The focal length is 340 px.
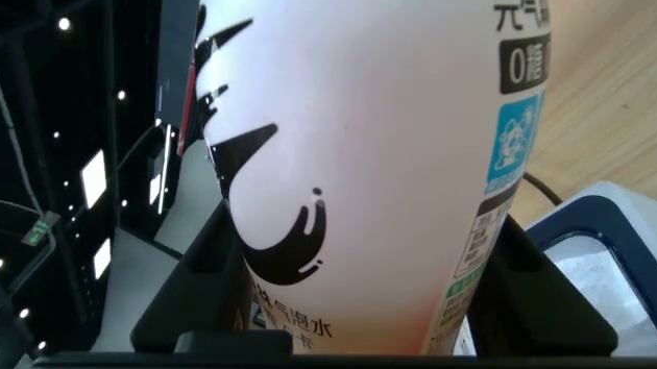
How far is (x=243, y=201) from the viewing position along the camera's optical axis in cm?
7.0

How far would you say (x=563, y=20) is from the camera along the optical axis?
1.003 feet

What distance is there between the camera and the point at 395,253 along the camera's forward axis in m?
0.064

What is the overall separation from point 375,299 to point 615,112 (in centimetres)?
24.8

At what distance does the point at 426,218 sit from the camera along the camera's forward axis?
0.061 meters

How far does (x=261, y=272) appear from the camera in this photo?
0.077 meters

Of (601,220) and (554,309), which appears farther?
(601,220)

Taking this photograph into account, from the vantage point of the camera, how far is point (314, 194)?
6.1 centimetres

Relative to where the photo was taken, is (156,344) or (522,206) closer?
(156,344)

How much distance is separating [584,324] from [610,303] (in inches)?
3.39

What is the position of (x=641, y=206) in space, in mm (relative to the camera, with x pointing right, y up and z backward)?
(119, -8, -128)

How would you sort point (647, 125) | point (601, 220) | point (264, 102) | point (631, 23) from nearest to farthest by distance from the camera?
point (264, 102)
point (601, 220)
point (647, 125)
point (631, 23)

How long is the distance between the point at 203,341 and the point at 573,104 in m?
0.304

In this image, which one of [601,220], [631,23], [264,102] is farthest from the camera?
[631,23]

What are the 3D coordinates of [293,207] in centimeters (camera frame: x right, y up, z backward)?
(-0.6, -0.4, -6.3)

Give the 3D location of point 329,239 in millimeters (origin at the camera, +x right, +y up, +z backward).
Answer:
(0, -10, -64)

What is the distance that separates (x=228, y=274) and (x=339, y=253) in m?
0.030

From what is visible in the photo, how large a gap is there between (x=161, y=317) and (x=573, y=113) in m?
0.301

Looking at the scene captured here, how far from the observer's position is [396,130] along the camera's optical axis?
5.4 cm

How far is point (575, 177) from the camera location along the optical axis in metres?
0.237

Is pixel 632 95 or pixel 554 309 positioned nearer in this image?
pixel 554 309

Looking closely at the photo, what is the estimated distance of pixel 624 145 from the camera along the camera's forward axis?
0.689 ft

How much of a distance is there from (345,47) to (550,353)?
0.215 ft
